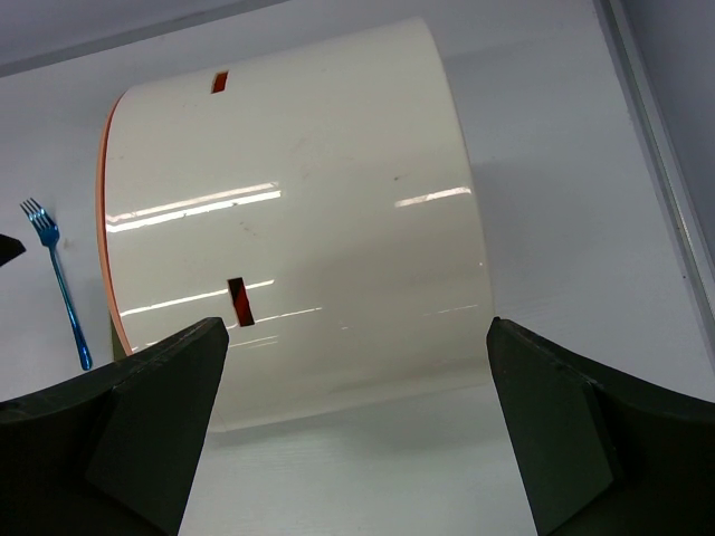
How far is the white cylinder cabinet near (302, 212) to the blue fork near (62, 285)? Reply in plain English.
The segment joining the white cylinder cabinet near (302, 212) and the blue fork near (62, 285) has a length of 432 millimeters.

Figure out the depth difference between the spot at (62, 315) and the closer spot at (473, 335)
Reply in plain English.
The depth of the spot at (62, 315) exceeds that of the spot at (473, 335) by 297 millimeters.

What's the 3D distance the spot at (183, 184) to the spot at (72, 341)? Reply in plain English.
distance from the spot at (183, 184) to the spot at (72, 341) is roughly 379 millimeters

Between the spot at (325, 145) and the spot at (62, 315), how far is it? Reply in plain English.
The direct distance between the spot at (62, 315) and the spot at (325, 145) works out to 439 millimeters.

How do the blue fork near (62, 285) and the white cylinder cabinet near (302, 212) compare, which is closer to the camera? Reply in plain English.
Checking the blue fork near (62, 285) against the white cylinder cabinet near (302, 212), the one with less depth is the white cylinder cabinet.

